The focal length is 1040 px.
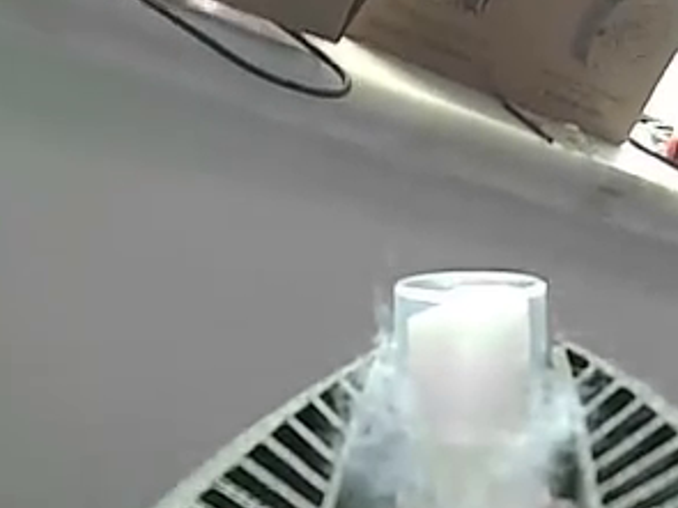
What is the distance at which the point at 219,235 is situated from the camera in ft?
1.500

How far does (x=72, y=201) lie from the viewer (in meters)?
0.427

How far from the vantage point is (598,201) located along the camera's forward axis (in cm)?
48.8

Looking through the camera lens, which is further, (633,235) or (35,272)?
(633,235)

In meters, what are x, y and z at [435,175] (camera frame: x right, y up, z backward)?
(0.044, 0.036, -0.477)

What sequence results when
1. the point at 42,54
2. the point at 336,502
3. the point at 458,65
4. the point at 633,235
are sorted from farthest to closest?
the point at 633,235, the point at 458,65, the point at 42,54, the point at 336,502

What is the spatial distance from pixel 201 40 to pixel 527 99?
7.23 inches

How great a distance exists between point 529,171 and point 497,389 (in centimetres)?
35.2

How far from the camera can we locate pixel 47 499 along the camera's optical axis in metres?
0.483

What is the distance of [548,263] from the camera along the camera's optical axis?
534 mm

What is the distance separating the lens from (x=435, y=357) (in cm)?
12.3

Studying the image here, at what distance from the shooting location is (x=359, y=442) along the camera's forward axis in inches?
4.81

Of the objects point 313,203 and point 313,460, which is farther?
point 313,203

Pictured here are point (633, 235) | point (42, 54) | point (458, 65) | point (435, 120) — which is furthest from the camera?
point (633, 235)

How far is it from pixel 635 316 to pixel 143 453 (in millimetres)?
276

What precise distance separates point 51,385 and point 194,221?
0.299ft

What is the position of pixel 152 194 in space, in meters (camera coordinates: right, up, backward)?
(-0.076, 0.025, -0.439)

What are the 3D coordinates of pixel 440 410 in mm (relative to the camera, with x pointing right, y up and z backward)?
(12, -19, -123)

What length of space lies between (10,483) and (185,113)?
0.180 meters

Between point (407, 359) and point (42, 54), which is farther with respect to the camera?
point (42, 54)

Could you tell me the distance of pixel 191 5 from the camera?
14.70 inches

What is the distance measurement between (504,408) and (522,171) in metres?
0.351

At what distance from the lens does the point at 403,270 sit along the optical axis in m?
0.501
